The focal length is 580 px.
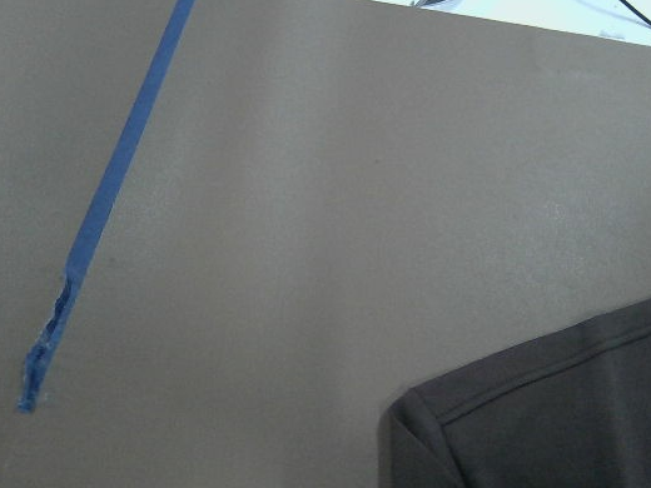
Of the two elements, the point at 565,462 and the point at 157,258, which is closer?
the point at 565,462

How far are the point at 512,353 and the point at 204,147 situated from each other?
0.171 metres

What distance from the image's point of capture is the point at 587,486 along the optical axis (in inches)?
8.74

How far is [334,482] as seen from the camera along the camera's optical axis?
0.713 ft

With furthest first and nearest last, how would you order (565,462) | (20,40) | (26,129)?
(20,40), (26,129), (565,462)

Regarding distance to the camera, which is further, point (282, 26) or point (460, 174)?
point (282, 26)

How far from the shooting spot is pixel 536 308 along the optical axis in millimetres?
257

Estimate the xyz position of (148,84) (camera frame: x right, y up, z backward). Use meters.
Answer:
(-0.092, 0.083, -0.301)

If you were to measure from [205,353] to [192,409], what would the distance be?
0.023m

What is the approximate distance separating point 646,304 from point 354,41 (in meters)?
0.201

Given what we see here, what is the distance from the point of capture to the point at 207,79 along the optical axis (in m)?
0.305

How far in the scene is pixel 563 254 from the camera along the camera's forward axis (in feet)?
0.886

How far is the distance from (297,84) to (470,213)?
4.47 inches

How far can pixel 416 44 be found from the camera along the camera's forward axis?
0.329m

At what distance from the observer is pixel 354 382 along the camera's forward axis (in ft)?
0.773

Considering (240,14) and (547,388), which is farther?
(240,14)

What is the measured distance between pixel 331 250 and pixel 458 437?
0.094 m

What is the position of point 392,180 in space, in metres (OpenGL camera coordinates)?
(0.033, 0.031, -0.283)

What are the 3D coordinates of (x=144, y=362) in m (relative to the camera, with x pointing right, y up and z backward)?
(-0.072, -0.047, -0.233)

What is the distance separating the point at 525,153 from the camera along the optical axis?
0.297 meters

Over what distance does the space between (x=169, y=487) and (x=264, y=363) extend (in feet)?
0.185

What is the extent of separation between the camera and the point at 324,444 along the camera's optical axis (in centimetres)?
22.4

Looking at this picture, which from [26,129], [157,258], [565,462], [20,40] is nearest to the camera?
[565,462]
